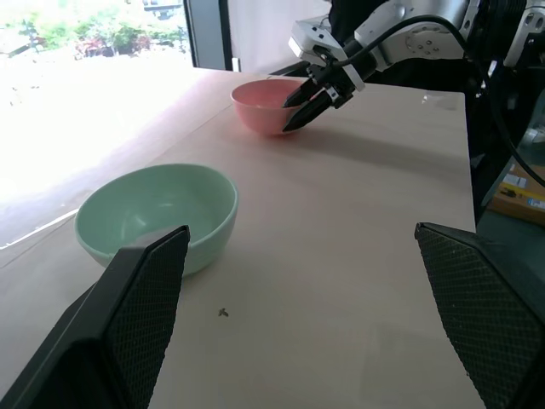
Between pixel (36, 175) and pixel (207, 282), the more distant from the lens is pixel (36, 175).
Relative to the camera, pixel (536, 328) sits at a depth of 5.9 centimeters.
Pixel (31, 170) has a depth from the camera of 44.5 centimeters.
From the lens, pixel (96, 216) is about 28.3 centimeters away.
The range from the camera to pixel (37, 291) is 27.2 centimeters.
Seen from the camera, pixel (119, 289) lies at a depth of 6.5 centimeters.
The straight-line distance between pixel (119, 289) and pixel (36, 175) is 46.8 centimeters.
